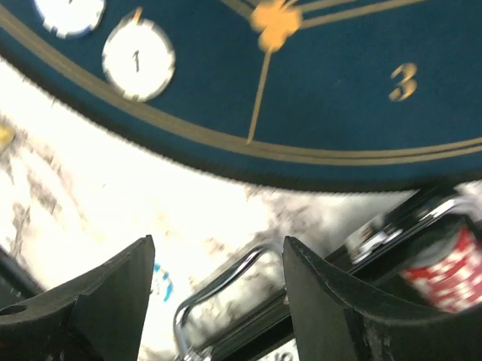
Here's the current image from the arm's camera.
**Question:** Set the gripper width for the whitish poker chip located at (x=137, y=52): how wide is it?
a: 0.040 metres b: 0.027 metres
**Answer:** a

**Question:** How far is the metal handle located at (x=190, y=358) away from the whitish poker chip located at (x=137, y=52)?
a: 0.728 metres b: 0.200 metres c: 0.105 metres d: 0.382 metres
**Answer:** b

**Question:** Camera-to-metal handle located at (x=190, y=358) range?
a: 0.235 metres b: 1.044 metres c: 0.112 metres d: 0.495 metres
**Answer:** a

